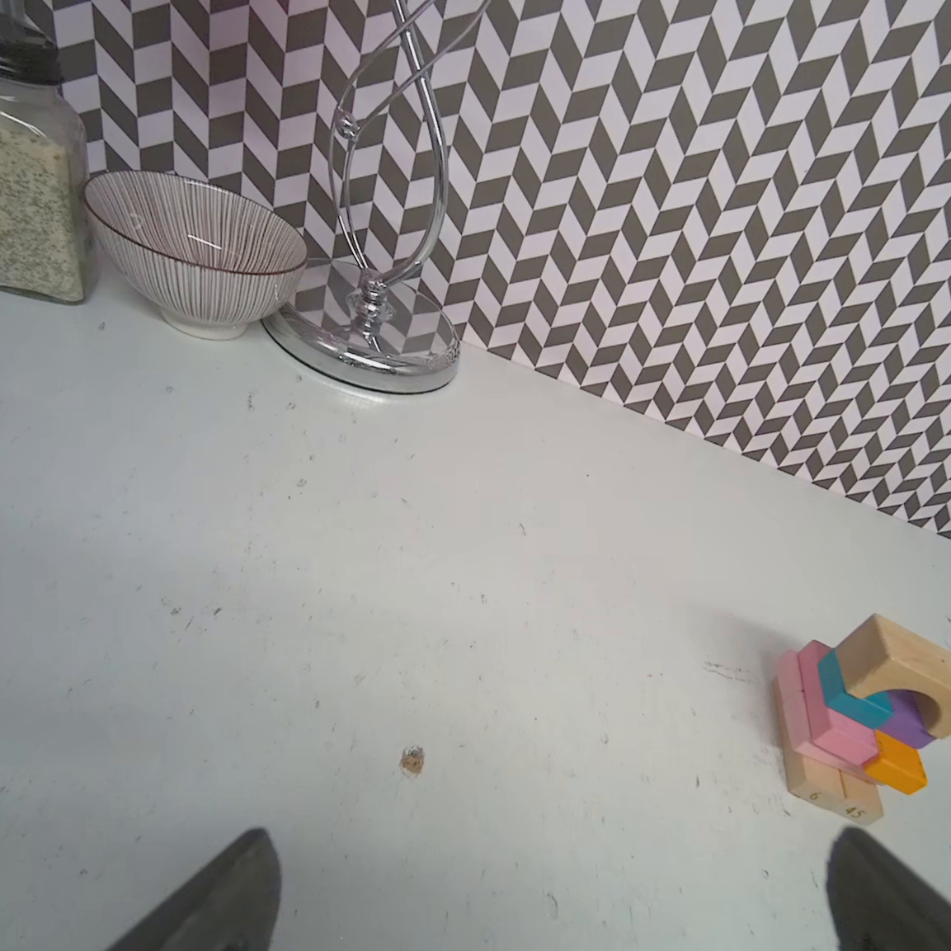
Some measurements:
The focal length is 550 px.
[request] what's the side-to-side gap from the fingers to the spice jar
Measure in inches. Use a full sentence.
[reply] To be in line with the spice jar, the fingertips should slide 10 in left.
[request] Along the direction of approach, how far does the spice jar lie ahead of the tips? Measure in inches. Use a full sentence.
[reply] The forward offset of the spice jar from the gripper's fingertips along the gripper's pointing direction is 11 in.
[request] To aim the TCP right at the spice jar, is that up or down in the image? Use a full sentence.
[reply] To line up on the spice jar, the camera view shows the gripper should go up.
[request] Does the TCP fall short of the tan arch after 4.3 in along its heading? True or false?
[reply] true
[request] Relative to where the hand is now, is the tan arch left or right? Use a full sentence.
[reply] To bring the tool in line with the tan arch, nudge it right.
